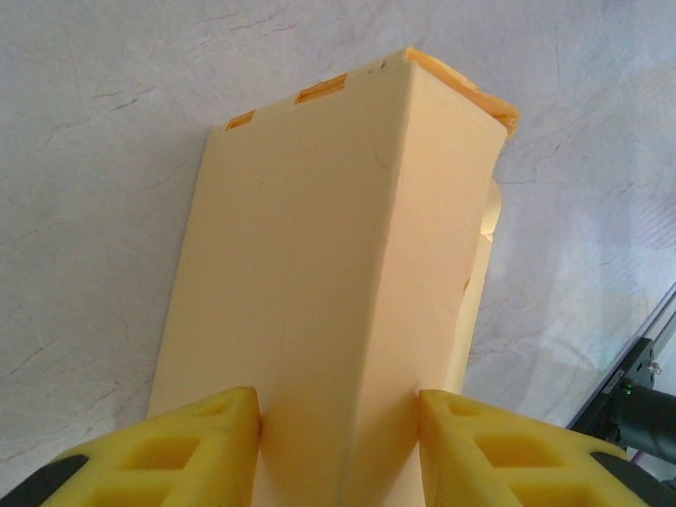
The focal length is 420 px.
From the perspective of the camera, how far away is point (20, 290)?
12.5 centimetres

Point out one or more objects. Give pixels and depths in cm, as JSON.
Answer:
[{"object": "paper box", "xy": [317, 243], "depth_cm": 8.9}]

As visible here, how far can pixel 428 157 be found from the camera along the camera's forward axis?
0.08 m

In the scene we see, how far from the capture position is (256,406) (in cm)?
8.9

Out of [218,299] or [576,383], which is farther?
[576,383]

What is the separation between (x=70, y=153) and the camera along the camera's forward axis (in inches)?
5.07

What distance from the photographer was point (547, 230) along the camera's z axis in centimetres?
31.6

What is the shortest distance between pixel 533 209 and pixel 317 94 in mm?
253

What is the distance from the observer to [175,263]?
0.15 m

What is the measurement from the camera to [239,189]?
0.12 m

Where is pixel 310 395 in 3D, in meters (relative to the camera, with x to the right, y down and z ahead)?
(-0.004, 0.028, 0.084)

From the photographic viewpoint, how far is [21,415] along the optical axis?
0.421 ft

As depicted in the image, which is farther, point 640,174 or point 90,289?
point 640,174

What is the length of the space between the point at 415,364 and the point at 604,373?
0.44 m

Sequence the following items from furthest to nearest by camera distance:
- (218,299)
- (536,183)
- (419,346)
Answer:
(536,183) > (218,299) > (419,346)

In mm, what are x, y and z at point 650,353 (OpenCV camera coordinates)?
(369, 114, 475)

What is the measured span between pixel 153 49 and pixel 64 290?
8.6 cm

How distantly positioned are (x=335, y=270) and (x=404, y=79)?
3.9 cm
